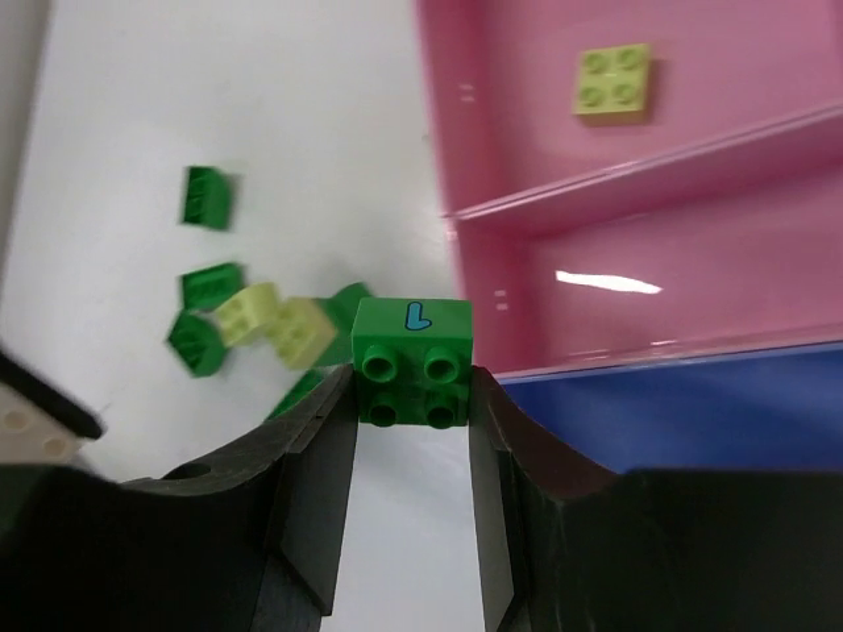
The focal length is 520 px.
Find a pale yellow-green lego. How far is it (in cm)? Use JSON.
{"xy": [611, 79], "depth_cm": 24.4}
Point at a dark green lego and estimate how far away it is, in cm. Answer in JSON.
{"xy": [412, 358], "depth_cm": 13.1}
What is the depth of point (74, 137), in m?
0.54
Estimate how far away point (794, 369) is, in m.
0.22
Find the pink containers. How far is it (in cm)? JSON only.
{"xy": [632, 283], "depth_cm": 25.8}
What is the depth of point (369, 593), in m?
0.34
